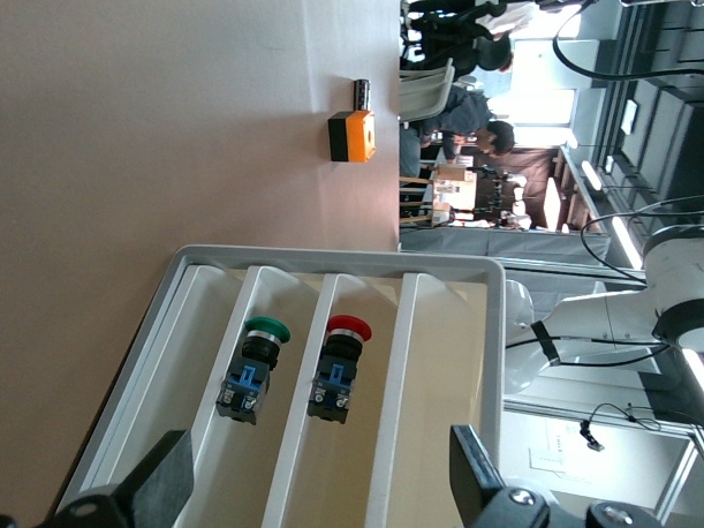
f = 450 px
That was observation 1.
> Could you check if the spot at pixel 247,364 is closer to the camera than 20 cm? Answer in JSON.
{"estimate": false}
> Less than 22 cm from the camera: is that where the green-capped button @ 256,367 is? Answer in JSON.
{"estimate": false}
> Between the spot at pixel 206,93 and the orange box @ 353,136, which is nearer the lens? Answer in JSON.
{"estimate": "spot at pixel 206,93"}
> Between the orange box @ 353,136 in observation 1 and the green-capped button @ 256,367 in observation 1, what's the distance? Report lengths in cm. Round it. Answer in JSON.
{"estimate_cm": 56}
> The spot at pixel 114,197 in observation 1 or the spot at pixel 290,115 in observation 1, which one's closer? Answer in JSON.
{"estimate": "spot at pixel 114,197 in observation 1"}
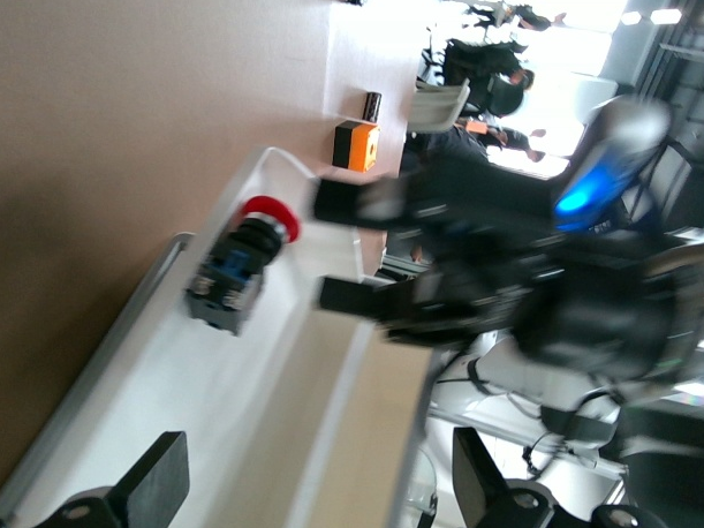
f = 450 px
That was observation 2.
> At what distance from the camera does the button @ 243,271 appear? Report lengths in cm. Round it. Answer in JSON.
{"estimate_cm": 24}
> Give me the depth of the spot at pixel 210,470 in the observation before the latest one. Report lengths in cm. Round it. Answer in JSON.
{"estimate_cm": 32}
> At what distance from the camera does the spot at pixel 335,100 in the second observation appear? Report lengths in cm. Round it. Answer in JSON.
{"estimate_cm": 80}
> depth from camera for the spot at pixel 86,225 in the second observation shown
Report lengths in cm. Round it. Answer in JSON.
{"estimate_cm": 35}
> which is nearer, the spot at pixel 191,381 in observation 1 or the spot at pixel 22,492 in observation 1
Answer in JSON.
{"estimate": "spot at pixel 22,492 in observation 1"}
